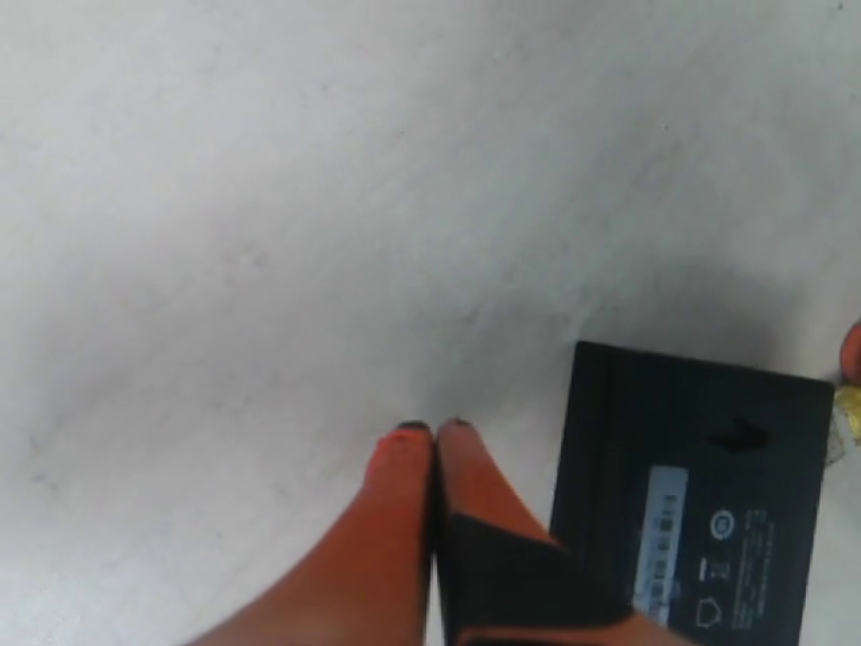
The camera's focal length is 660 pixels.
Estimate the distance from the camera to the white label at 667,481. I need it in mm. No need to be exact. Answer in JSON.
Answer:
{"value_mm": 129}
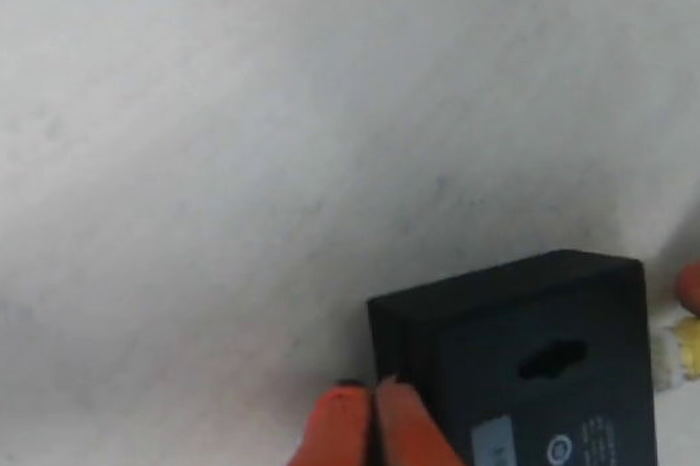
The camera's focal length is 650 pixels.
Estimate the distance from the camera to the white label at 495,458. I need it in mm. No need to be exact. Answer in JSON.
Answer:
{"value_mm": 116}
